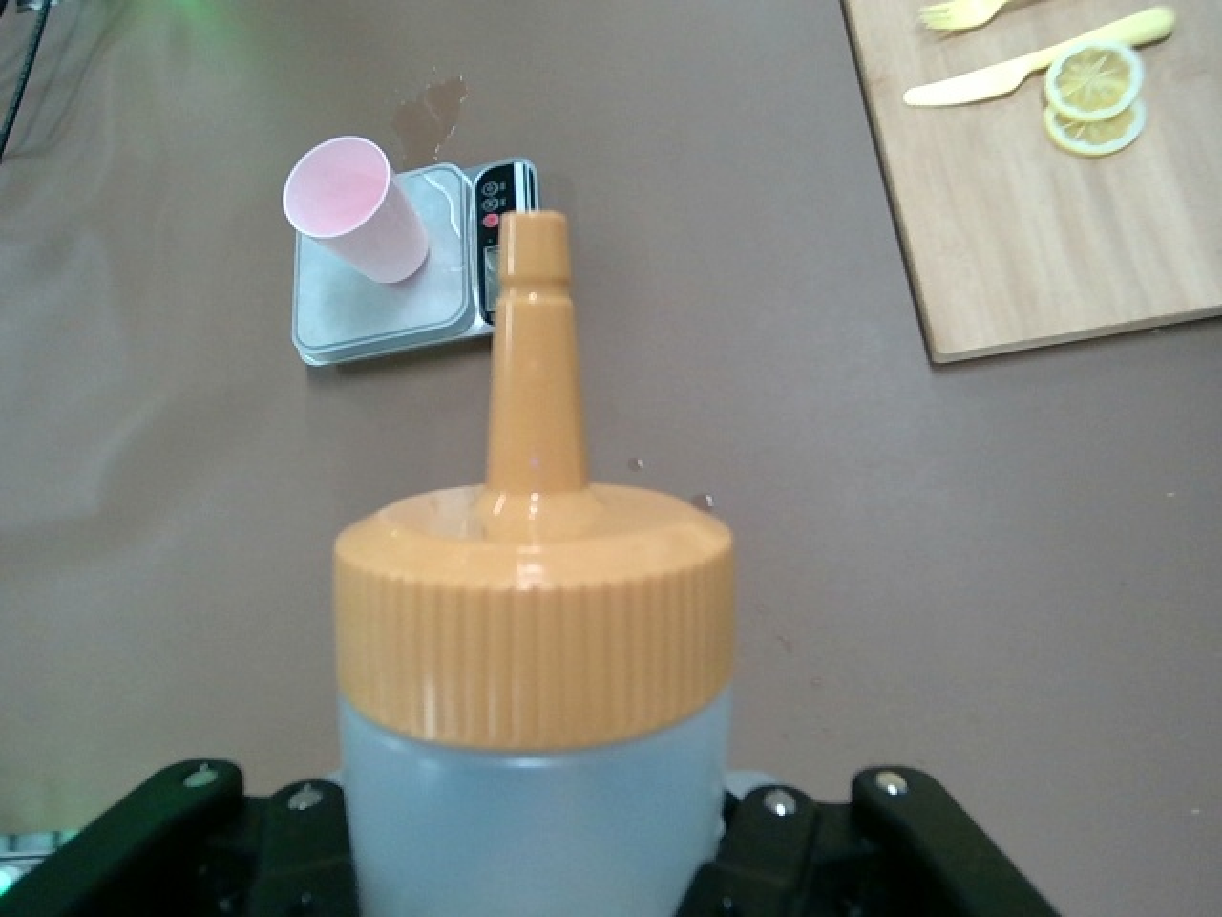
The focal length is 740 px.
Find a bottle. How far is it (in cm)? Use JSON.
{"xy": [537, 616], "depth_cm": 7.7}
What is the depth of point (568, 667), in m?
0.078
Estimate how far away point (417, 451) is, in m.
0.557
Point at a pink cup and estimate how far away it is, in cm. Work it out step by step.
Position in the image: (346, 201)
Edges: (312, 238), (402, 189)
Size in pixels = sqrt((402 - 312)^2 + (238 - 189)^2) = 102 px
Actual size ≈ 6.7 cm
Distance = focal length * actual size / size in pixels = 740 * 6.7 / 102 = 48.6 cm
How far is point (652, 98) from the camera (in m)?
0.592
